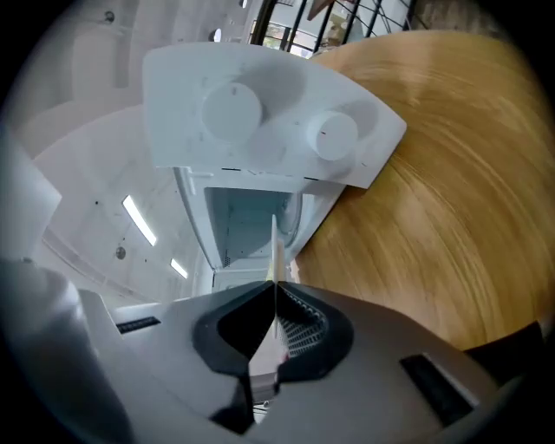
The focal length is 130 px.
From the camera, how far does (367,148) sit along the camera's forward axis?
0.109m

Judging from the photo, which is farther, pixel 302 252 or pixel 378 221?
pixel 302 252

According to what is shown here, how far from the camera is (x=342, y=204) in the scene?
0.220m

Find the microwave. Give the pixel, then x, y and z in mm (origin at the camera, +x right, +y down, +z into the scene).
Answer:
[261, 112], at (-11, -73, 74)

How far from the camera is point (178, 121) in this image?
6.8cm

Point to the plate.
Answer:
(275,247)

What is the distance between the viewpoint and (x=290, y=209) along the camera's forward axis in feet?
1.128

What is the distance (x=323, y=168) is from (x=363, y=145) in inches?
1.87

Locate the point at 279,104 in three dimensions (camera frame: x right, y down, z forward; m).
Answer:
(0.001, -0.080, 0.073)

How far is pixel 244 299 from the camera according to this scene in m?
0.071

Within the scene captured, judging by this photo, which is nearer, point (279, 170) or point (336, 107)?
point (336, 107)

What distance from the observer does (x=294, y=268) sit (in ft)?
1.307

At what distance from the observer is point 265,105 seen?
7.2cm

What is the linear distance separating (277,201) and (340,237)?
0.265 meters

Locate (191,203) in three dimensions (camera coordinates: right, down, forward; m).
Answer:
(-0.120, -0.023, 0.162)

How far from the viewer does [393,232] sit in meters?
0.132

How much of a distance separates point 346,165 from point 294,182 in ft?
0.227

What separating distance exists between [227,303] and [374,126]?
180mm

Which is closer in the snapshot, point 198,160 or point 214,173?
point 198,160
